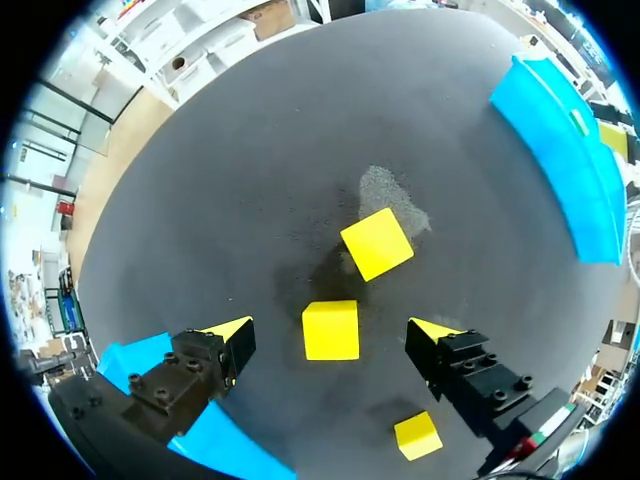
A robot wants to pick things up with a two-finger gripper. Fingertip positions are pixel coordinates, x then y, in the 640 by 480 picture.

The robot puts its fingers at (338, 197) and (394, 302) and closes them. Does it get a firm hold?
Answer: Yes

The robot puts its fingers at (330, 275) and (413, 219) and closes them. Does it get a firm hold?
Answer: Yes

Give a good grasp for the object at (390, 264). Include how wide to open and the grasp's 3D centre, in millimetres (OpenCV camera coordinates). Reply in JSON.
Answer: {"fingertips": [[336, 265], [408, 227]], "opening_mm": 52, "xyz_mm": [27, 1, 130]}

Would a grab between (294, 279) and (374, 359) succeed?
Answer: Yes

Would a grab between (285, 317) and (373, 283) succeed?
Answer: No

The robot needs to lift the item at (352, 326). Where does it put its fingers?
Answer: [[293, 324], [373, 322]]

